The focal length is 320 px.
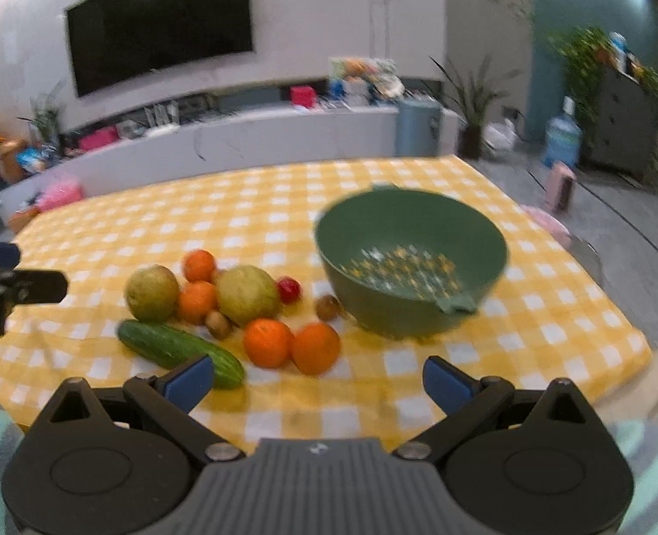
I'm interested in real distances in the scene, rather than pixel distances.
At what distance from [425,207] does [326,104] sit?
167.5 cm

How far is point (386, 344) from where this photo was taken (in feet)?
1.000

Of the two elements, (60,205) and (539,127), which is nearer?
(60,205)

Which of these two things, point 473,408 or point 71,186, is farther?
point 71,186

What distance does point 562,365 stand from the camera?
26.2 cm

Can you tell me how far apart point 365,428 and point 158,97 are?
220.1cm

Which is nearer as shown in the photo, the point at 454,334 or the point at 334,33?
the point at 454,334

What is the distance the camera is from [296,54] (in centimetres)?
166.0

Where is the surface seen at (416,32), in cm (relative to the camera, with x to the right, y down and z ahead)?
(56.8, -150.5, 162.3)

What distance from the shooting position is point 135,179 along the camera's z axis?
172.5cm

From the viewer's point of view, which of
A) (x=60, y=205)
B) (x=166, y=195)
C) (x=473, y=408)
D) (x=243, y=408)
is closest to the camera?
(x=473, y=408)

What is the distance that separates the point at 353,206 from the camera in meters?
0.379

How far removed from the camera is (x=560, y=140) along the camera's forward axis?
1780 millimetres

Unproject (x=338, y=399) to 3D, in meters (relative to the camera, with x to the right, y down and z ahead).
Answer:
(0.009, 0.111, 0.259)

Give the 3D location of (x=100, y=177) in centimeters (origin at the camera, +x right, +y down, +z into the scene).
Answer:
(-147.1, -60.0, 166.9)

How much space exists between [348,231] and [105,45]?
2132mm

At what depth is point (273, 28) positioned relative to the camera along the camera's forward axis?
5.026 feet

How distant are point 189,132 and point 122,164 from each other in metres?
0.498

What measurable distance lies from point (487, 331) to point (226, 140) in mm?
1765

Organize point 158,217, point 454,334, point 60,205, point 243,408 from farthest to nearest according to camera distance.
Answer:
1. point 60,205
2. point 158,217
3. point 454,334
4. point 243,408

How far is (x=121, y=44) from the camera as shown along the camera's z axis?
4.317 ft

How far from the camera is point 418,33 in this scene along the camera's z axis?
1624 millimetres

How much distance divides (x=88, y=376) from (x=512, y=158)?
2.566m
